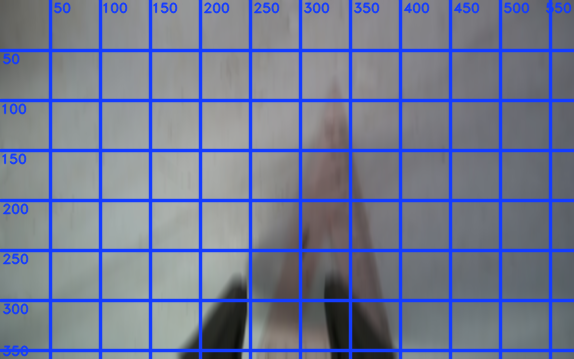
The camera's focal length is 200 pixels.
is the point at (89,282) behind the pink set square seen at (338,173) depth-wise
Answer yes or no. yes
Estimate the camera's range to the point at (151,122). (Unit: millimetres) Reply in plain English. It's 99 millimeters away.
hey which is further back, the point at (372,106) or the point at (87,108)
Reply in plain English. The point at (87,108) is further away.
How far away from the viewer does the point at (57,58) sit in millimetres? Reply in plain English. That's 103 millimeters.
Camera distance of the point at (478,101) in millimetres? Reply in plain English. It's 77 millimeters away.
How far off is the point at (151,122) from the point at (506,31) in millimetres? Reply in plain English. Around 151 millimeters.
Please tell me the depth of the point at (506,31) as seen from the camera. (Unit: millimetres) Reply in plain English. Roughly 73 millimeters from the viewpoint.
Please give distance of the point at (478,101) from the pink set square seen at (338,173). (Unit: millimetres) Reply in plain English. Around 58 millimeters.
